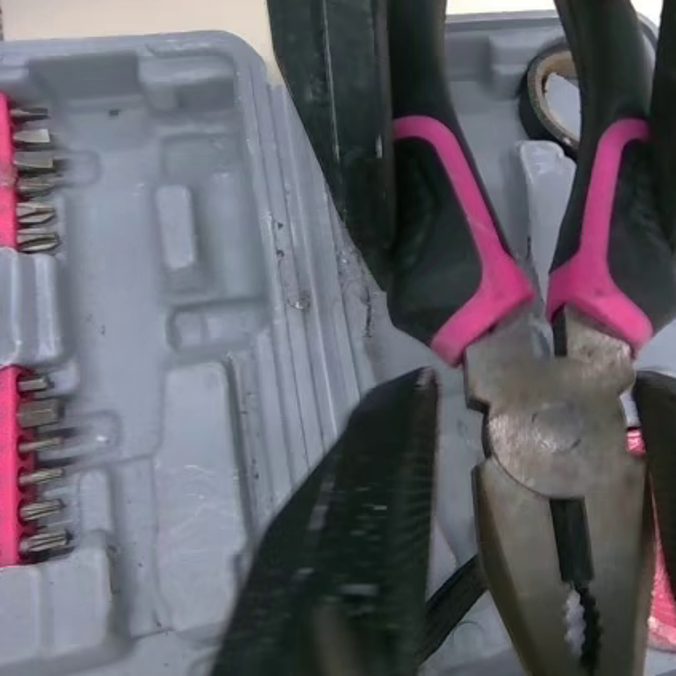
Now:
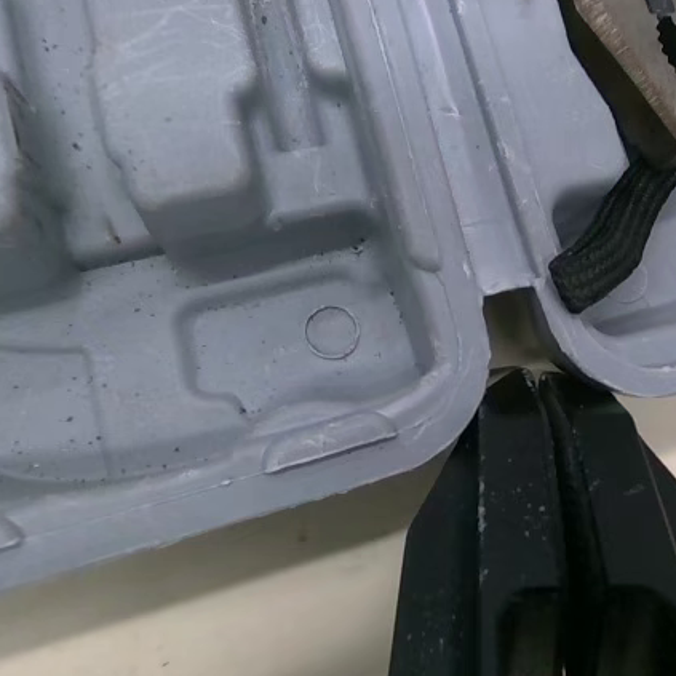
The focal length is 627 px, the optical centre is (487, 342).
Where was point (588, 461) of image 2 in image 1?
out of view
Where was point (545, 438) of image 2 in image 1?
out of view
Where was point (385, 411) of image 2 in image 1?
out of view
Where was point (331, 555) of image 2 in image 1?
out of view
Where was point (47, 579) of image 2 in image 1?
out of view
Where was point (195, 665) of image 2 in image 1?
out of view
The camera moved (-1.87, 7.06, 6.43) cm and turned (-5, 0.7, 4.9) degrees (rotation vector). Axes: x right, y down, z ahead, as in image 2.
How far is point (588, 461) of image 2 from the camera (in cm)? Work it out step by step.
Same point in image 1: out of view, so can't triangulate
Estimated depth ≈ 7.1 cm
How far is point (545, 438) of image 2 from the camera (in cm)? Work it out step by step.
Same point in image 1: out of view, so can't triangulate
Estimated depth ≈ 7.6 cm
